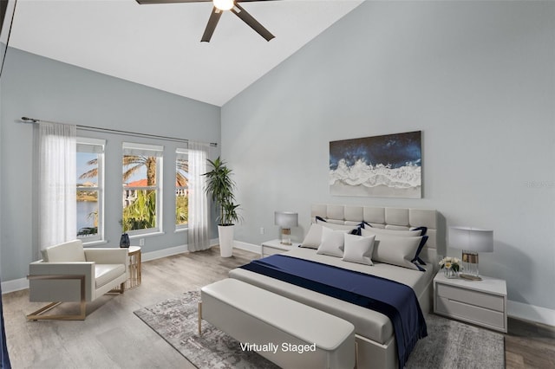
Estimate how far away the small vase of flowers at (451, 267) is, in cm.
305.7
